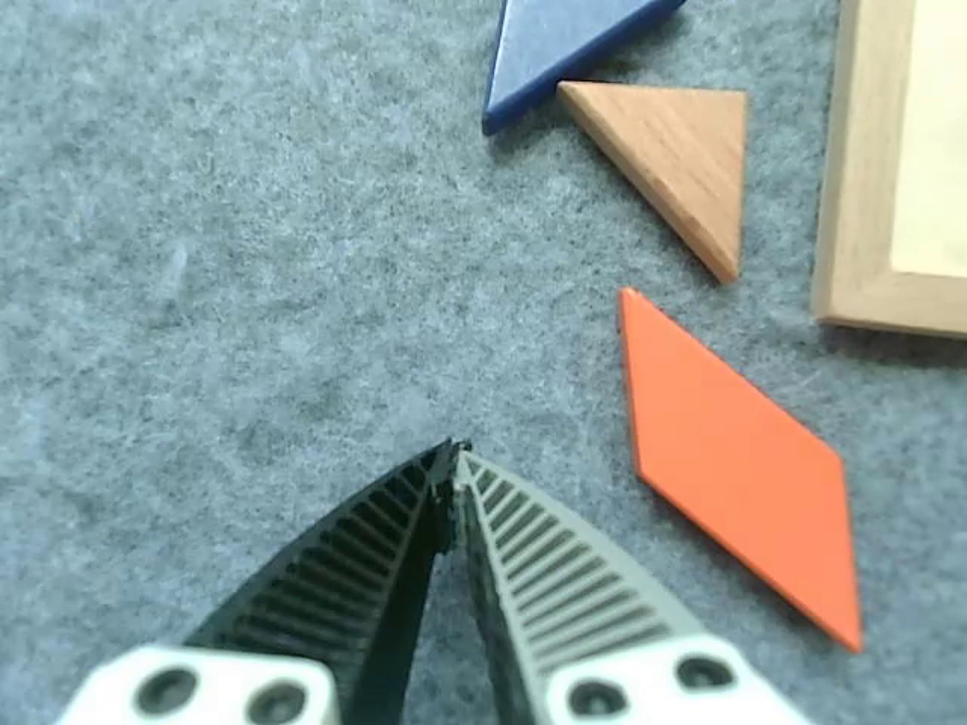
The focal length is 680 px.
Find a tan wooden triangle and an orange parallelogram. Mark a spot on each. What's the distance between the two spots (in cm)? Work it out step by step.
Tan wooden triangle: at (676, 157), depth ≈ 12.3 cm
Orange parallelogram: at (736, 472), depth ≈ 12.0 cm
Difference in the image plane ≈ 5.7 cm
Depth difference = 12.3 − 12.0 = 0.3 cm
Straight-line distance = √(difference in the image plane² + depth difference²) = √(5.7² + 0.3²) = 5.7 cm
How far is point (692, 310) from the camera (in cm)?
13.1
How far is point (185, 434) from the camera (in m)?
0.135
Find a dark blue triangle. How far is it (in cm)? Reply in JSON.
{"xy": [567, 46], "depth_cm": 12.5}
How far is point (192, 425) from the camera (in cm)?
13.5
